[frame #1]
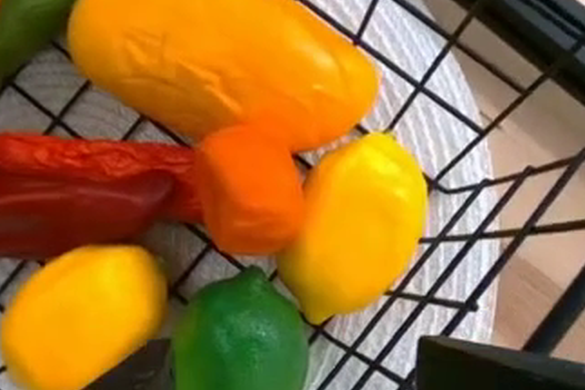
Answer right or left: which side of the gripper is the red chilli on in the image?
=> Left.
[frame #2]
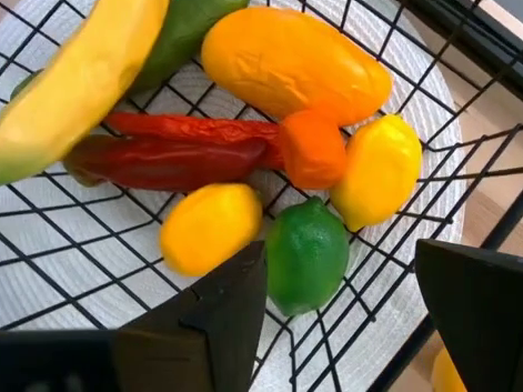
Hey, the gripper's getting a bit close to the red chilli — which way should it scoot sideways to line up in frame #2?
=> Left.
